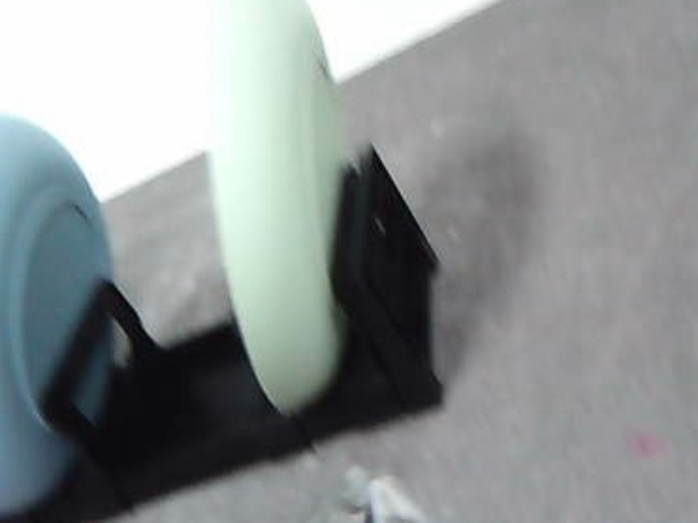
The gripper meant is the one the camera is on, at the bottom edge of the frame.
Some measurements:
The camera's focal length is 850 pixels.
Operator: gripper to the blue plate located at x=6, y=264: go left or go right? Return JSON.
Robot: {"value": "left"}
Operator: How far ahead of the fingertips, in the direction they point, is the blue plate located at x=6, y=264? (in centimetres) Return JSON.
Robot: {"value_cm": 24.3}
